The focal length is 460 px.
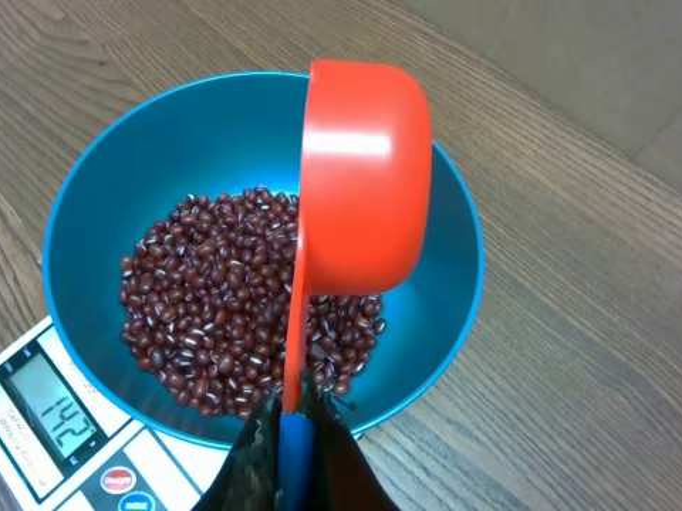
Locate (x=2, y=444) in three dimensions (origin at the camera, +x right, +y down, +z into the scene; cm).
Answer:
(-15.8, 8.9, 20.3)

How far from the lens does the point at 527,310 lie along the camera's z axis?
29.4cm

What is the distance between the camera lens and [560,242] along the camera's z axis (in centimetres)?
32.3

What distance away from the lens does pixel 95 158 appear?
186mm

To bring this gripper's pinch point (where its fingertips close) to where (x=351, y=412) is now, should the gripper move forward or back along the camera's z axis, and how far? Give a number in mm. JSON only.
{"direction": "forward", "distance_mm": 89}

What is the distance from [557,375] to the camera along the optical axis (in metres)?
0.276

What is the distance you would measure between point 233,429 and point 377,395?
0.059m

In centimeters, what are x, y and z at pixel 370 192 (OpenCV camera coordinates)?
(0.6, -1.4, 10.0)

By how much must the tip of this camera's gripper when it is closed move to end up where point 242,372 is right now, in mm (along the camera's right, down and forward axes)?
(-35, 15, 99)

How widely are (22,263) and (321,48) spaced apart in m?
0.281

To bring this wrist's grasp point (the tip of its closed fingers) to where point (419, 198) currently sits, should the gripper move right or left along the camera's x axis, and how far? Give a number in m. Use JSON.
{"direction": "right", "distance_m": 0.024}

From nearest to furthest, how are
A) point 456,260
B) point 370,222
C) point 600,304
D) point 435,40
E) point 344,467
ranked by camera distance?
point 344,467
point 370,222
point 456,260
point 600,304
point 435,40

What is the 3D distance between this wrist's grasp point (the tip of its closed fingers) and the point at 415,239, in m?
0.047

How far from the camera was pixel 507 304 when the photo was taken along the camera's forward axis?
29.4 cm

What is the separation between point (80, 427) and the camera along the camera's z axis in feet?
0.685

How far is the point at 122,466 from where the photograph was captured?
0.667ft

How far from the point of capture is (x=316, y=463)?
72 mm

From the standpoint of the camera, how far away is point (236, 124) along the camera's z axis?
22.9 cm

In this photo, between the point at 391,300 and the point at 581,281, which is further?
the point at 581,281

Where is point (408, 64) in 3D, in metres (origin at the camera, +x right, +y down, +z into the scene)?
(0.056, -0.161, 0.392)

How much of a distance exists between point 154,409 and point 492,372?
0.190 meters

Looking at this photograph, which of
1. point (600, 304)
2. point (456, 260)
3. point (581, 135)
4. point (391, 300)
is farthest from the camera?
point (581, 135)

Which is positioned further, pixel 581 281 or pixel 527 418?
pixel 581 281

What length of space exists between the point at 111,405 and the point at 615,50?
1.281 ft

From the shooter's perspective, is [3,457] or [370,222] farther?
[3,457]

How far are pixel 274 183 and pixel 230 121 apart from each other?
0.043 m

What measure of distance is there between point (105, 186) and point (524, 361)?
244 mm
